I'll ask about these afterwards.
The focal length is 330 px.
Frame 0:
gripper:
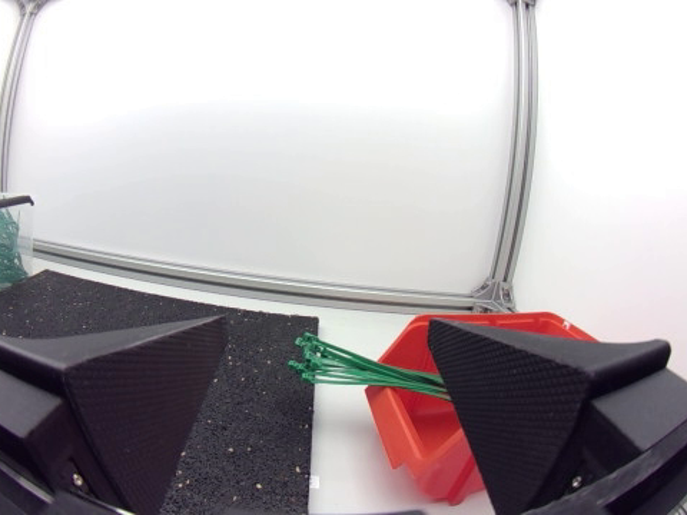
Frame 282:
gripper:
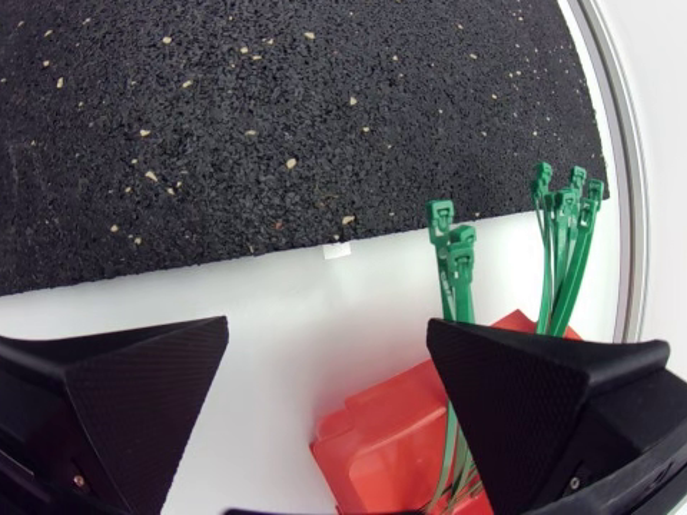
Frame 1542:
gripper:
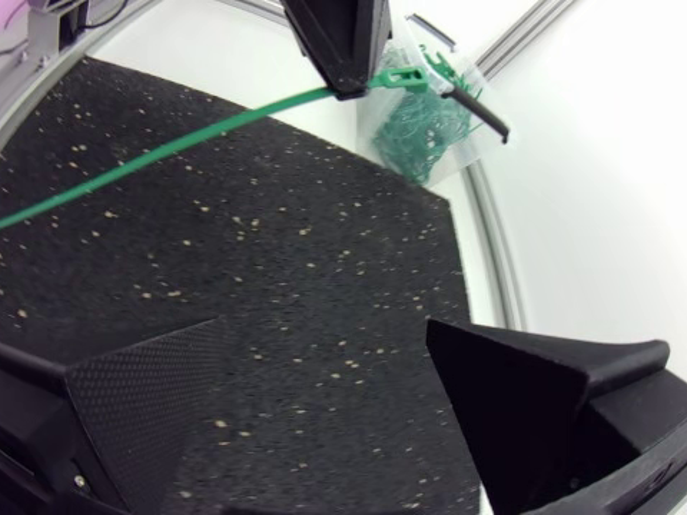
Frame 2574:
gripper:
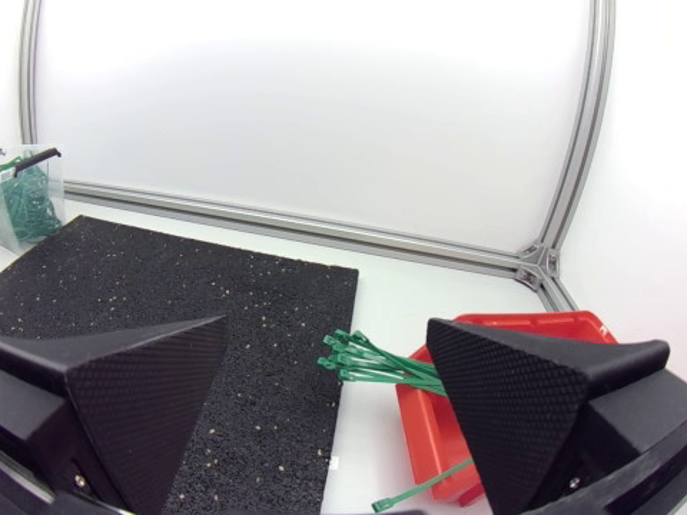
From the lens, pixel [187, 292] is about 406 mm away.
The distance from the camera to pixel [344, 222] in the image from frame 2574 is 607 mm.
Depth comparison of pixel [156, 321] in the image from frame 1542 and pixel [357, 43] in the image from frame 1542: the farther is pixel [156, 321] in the image from frame 1542.
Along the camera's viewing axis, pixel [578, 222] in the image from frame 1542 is 408 mm out.
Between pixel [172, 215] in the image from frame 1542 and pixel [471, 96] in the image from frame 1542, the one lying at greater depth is pixel [471, 96] in the image from frame 1542.
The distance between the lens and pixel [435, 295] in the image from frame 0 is 644 mm.
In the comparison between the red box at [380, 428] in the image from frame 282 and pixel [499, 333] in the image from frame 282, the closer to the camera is pixel [499, 333] in the image from frame 282.
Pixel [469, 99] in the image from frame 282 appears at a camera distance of 179 mm.
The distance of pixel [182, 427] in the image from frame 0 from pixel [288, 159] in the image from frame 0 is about 564 mm.
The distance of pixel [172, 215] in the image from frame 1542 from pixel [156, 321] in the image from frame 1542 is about 96 mm.
